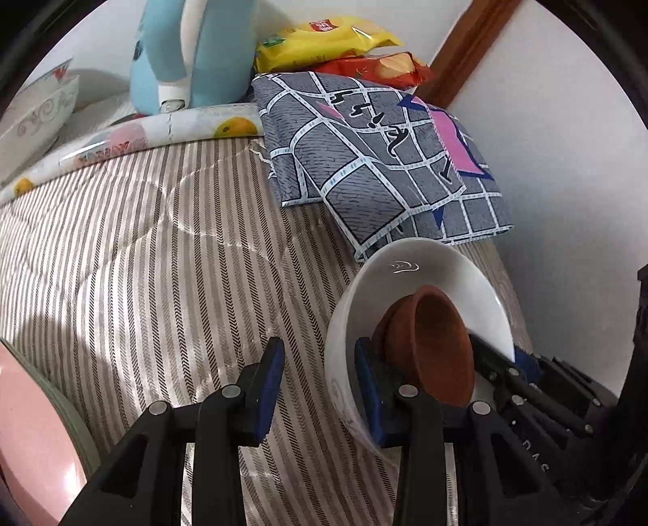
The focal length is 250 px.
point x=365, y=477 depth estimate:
0.12 m.
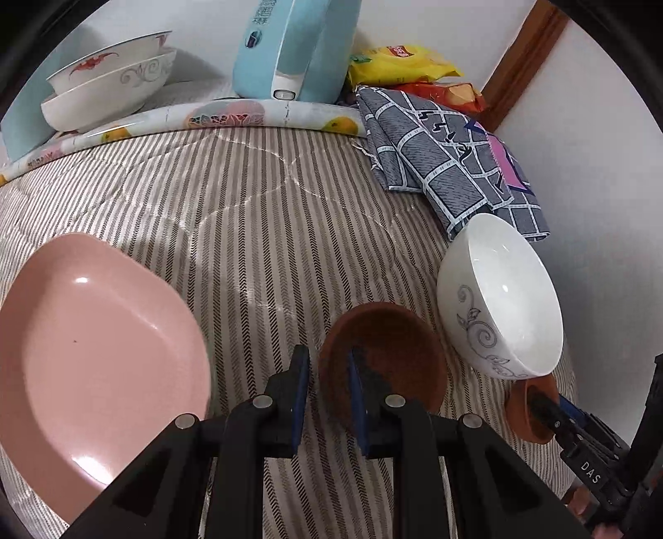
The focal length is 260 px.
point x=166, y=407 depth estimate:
0.09 m.
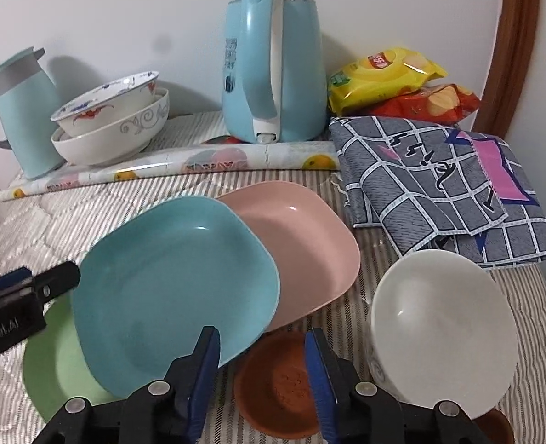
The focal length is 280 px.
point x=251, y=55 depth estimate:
0.23 m.
